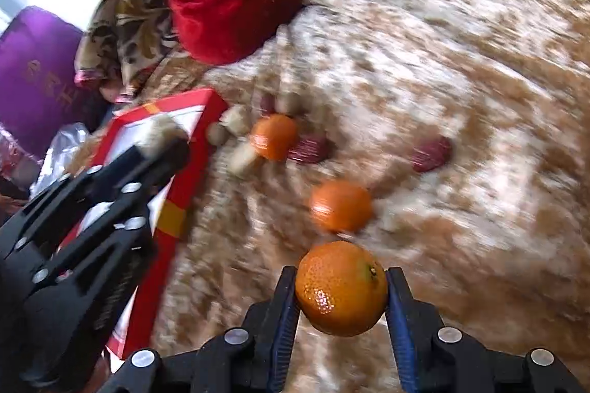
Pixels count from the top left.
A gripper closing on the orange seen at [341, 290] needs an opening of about 30 millimeters.
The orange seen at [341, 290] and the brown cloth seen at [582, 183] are 138 millimeters apart.
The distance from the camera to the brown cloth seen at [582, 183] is 132 millimeters.
